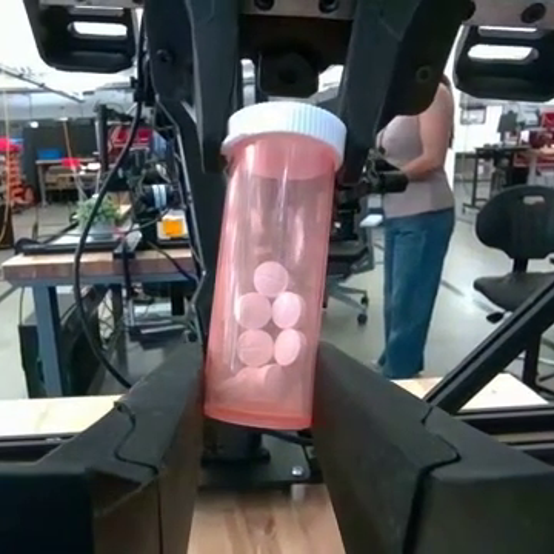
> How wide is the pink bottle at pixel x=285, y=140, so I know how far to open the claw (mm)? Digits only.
23
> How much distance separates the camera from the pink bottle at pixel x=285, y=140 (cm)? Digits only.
11.2
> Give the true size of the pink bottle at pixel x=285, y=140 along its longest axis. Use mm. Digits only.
72
